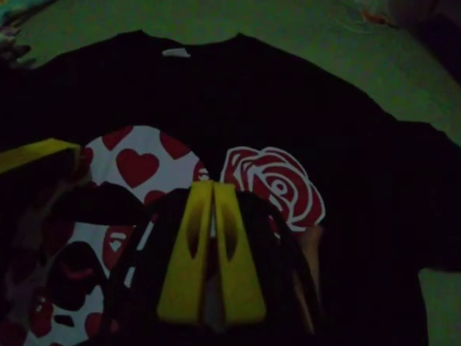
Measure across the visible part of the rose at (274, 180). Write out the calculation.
Physical size ≈ 13.5 cm
Edges: (230, 149), (324, 216)
Size in the image = sqrt((324 - 230)^2 + (216 - 149)^2) = 115 px
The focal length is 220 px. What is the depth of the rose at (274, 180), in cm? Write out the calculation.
Depth = focal length * physical size / size in the image = 220 * 13.5 / 115 = 25.8 cm
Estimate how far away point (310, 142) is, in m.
0.27
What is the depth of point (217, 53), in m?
0.34
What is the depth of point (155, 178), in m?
0.24
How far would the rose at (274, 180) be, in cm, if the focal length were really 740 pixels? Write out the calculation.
Depth = focal length * physical size / size in the image = 740 * 13.5 / 115 = 86.9 cm
